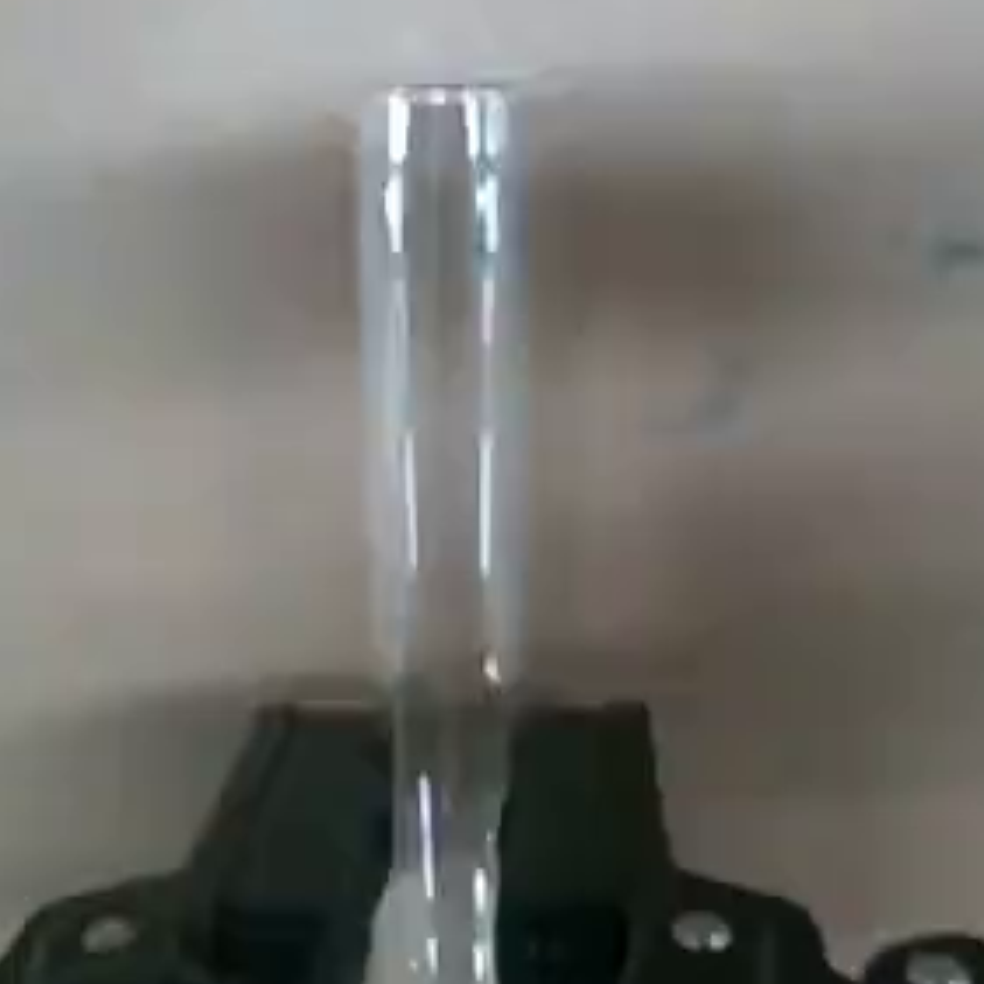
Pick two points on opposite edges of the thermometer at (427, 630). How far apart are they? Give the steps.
Physical span ≈ 1.9 cm
Opposite edges: (377, 630), (521, 630)
Apparent span = 521 − 377 = 144 px
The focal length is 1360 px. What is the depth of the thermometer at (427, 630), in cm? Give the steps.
Distance = focal length × physical span ÷ apparent span = 1360 × 1.9 ÷ 144 = 17.9 cm
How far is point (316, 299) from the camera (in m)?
0.172
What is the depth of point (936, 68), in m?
0.166
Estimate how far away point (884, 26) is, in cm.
16.5
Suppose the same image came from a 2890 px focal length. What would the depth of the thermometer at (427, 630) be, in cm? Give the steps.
Distance = focal length × physical span ÷ apparent span = 2890 × 1.9 ÷ 144 = 38.1 cm
